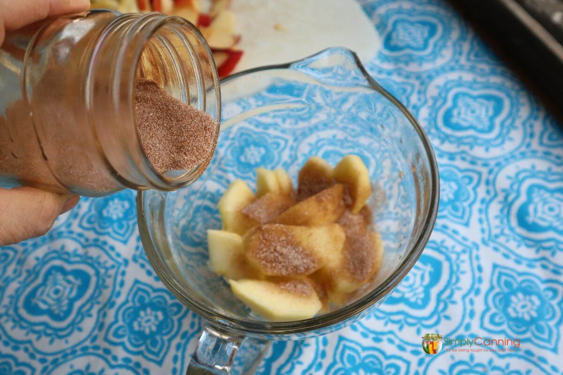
**What's the biggest dimension of the apple slice at (292, 248)?**
Roughly 5.2 cm.

**How wide is the jar rim, so I know how far to open the claw?**
7.2 cm wide.

**closest to cam between the jar rim and the apple slice at (292, 248)?**
That's the jar rim.

**How wide does the hand have to open to take the apple slice at (292, 248)?**
Somewhere near 2.6 cm.

